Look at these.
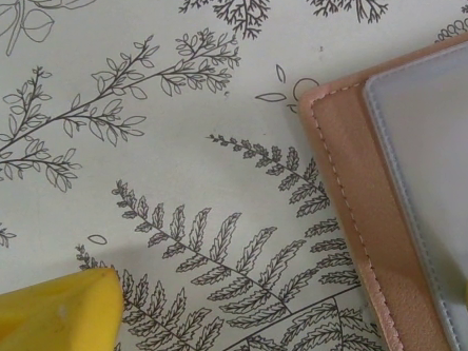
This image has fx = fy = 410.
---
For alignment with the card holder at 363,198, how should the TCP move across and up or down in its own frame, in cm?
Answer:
Right 1.7 cm, up 1.2 cm
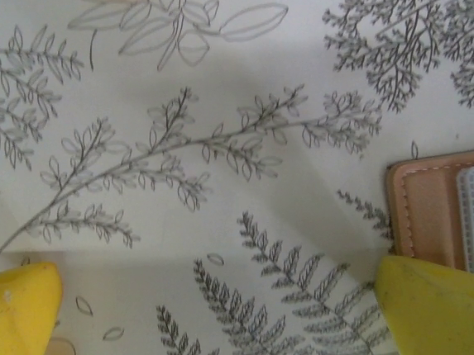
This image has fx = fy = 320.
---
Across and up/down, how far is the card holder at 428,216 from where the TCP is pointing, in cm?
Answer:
Right 6.1 cm, up 1.6 cm
